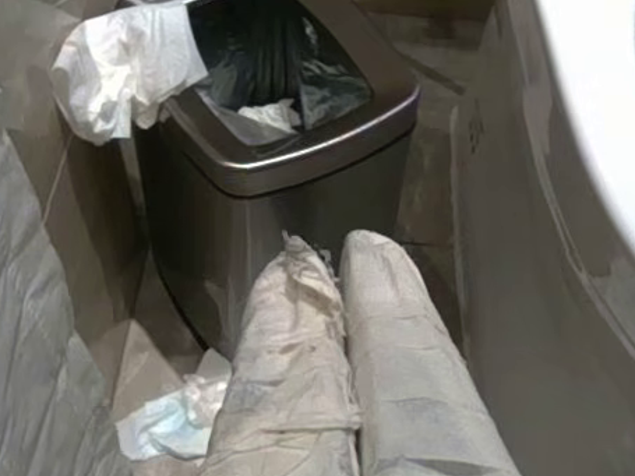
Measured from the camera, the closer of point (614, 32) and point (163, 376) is point (614, 32).
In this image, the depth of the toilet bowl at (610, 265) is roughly 46.6 cm.
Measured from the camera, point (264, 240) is 70.8 cm away.
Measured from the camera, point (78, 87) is 64.3 cm away.
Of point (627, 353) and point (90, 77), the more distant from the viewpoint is point (90, 77).
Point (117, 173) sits 81.5 cm from the camera.
